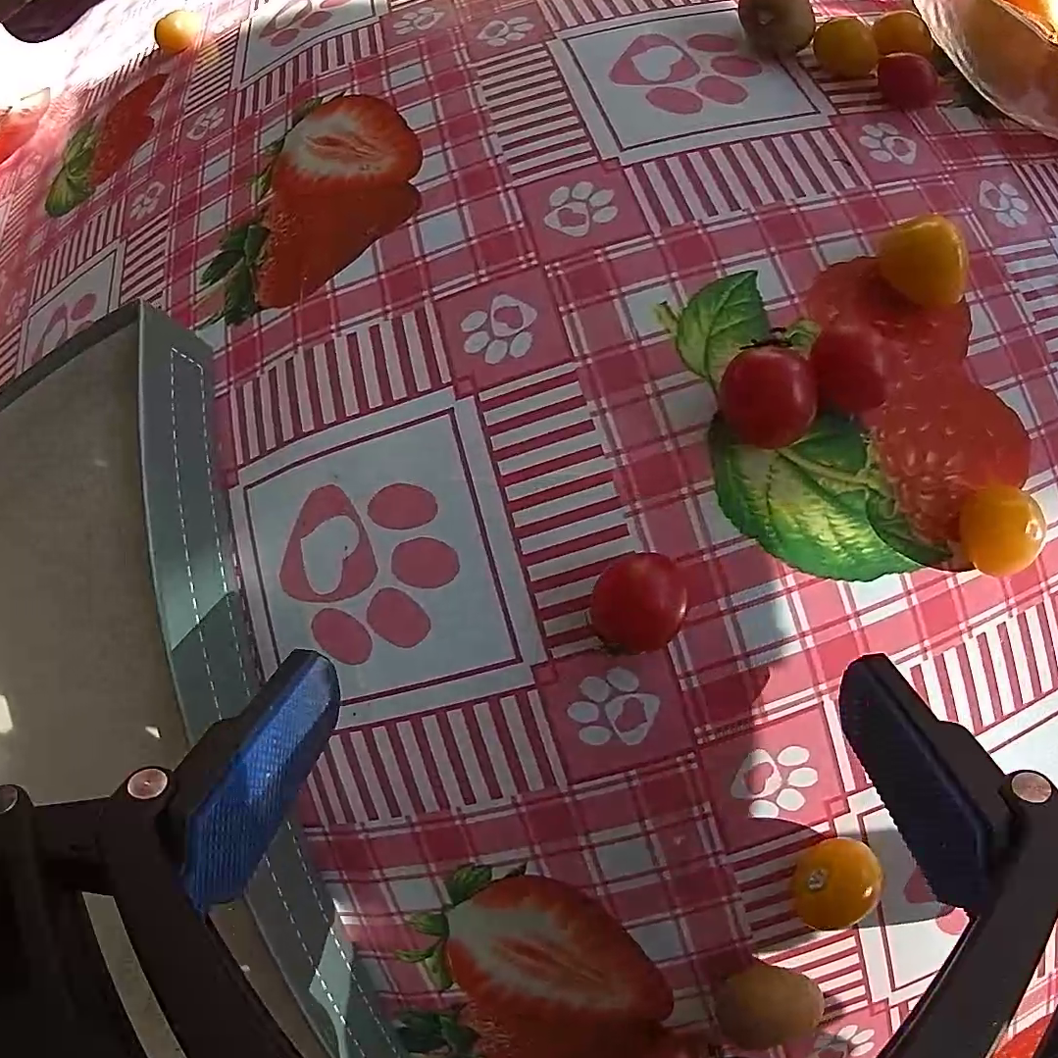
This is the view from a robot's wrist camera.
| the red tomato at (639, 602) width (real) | 2 cm. |
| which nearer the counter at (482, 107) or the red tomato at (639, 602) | The red tomato. |
